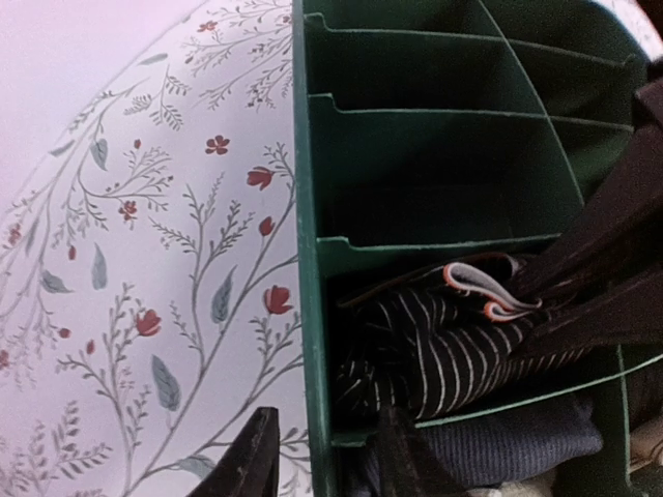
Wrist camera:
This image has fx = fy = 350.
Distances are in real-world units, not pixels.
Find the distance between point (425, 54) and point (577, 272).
Around 4.6in, point to point.
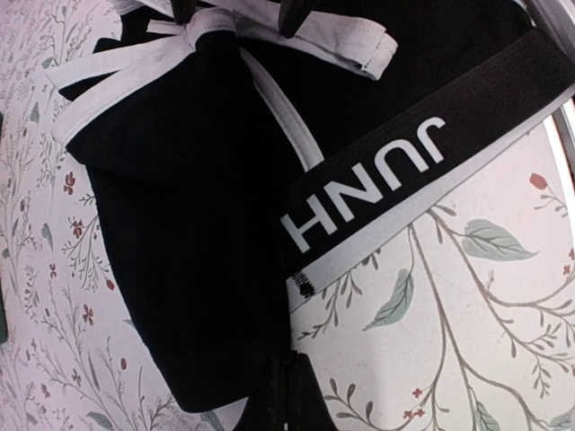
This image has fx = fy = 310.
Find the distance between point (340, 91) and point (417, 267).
Around 3.1in, point to point.
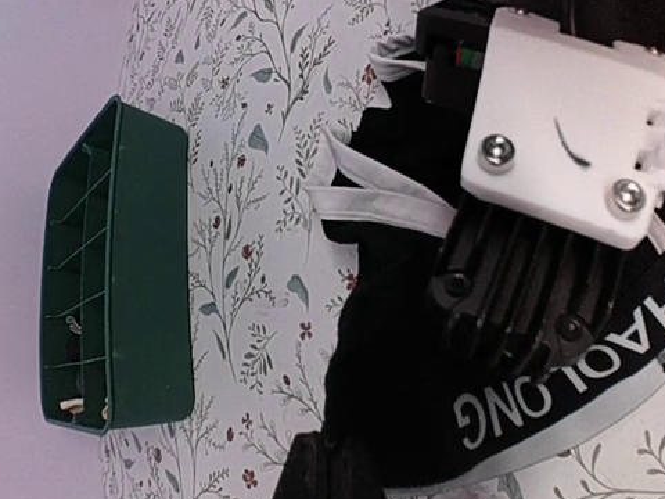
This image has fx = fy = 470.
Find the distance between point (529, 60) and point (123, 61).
Around 28.2in, point to point.
